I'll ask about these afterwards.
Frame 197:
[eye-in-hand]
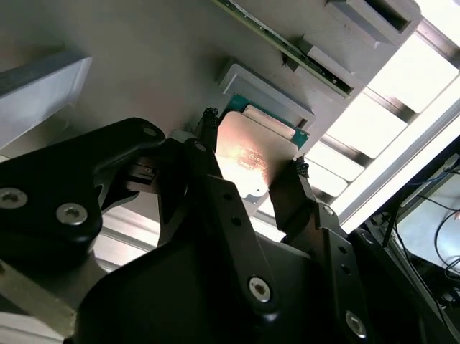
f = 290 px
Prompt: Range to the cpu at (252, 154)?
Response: 6 inches

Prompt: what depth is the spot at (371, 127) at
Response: 7 inches

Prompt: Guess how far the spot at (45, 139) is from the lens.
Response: 7 inches

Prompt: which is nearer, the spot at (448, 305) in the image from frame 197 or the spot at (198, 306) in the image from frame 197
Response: the spot at (198, 306) in the image from frame 197

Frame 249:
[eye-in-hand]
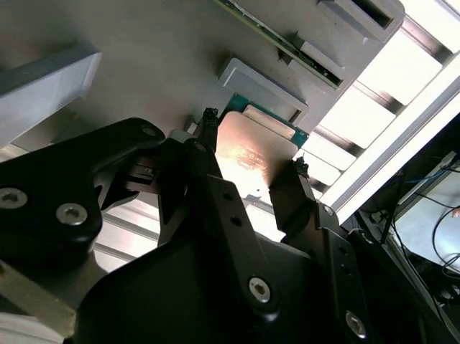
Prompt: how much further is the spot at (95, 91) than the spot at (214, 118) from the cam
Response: 2 inches

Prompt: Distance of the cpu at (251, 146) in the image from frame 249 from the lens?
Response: 6 inches

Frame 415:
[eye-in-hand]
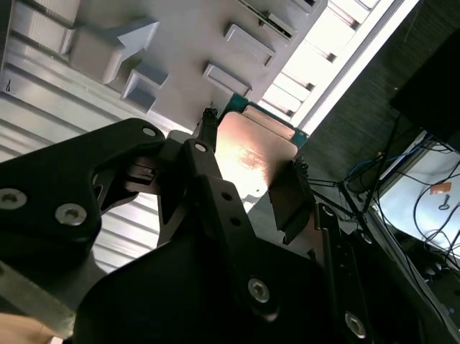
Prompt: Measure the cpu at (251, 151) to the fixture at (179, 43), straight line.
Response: 9 inches

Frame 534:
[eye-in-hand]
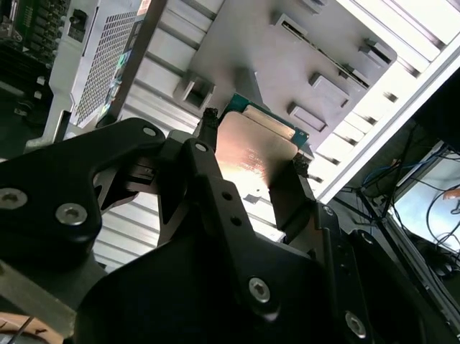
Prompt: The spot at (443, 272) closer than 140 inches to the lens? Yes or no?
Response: yes

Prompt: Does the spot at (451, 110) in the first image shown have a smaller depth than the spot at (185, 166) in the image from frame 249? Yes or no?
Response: no

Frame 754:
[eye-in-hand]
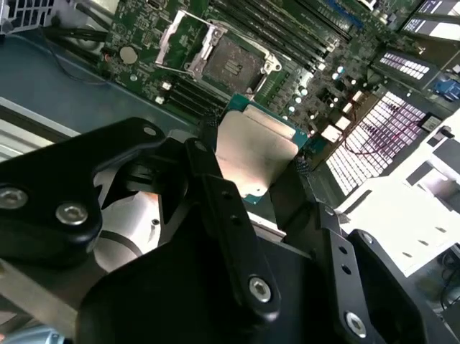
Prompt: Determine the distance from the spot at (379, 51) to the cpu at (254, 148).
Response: 11 inches

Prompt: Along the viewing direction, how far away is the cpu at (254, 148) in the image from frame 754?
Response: 6 inches

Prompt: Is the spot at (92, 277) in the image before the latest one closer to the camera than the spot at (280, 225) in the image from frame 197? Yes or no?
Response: yes

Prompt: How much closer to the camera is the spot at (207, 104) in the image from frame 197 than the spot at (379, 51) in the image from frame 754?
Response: 7 inches

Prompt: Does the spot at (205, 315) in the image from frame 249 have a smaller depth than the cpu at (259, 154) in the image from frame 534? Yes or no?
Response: yes

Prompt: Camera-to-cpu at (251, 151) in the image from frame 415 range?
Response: 6 inches

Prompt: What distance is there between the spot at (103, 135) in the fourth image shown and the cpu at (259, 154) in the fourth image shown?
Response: 3 inches

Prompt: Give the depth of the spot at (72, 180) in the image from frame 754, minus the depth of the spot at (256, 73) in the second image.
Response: -4 inches

